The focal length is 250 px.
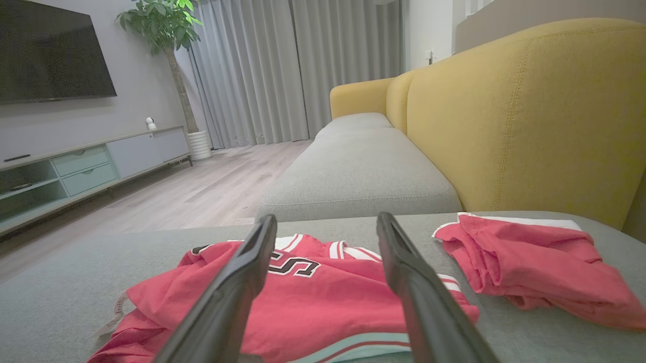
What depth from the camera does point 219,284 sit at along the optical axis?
7.4 centimetres

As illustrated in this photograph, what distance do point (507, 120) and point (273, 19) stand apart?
12.323 ft

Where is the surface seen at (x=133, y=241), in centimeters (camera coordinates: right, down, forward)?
(-38.2, 8.0, 49.2)

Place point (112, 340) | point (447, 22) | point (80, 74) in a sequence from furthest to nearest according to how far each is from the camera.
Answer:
point (80, 74), point (447, 22), point (112, 340)

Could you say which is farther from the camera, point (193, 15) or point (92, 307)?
point (193, 15)

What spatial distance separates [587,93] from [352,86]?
8.308ft

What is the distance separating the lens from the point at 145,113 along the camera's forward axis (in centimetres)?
283.3

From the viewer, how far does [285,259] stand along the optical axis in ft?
0.854

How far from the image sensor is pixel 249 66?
3536mm

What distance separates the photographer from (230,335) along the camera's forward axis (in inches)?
2.55

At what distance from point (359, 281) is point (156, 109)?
363.9 centimetres

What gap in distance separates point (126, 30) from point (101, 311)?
355.9 centimetres

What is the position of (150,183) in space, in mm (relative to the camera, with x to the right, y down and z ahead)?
(-1773, -188, 2525)

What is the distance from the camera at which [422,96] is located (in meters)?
1.091

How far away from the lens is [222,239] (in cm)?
44.1

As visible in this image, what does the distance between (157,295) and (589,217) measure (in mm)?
760

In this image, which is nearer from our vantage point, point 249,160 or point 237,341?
point 237,341

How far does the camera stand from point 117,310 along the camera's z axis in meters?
0.297

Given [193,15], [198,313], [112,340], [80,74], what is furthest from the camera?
[193,15]

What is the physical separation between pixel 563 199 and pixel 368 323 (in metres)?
0.542

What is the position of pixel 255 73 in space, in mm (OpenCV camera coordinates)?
(-982, -1845, 3563)

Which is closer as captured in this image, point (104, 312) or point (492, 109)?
point (104, 312)

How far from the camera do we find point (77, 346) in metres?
0.254
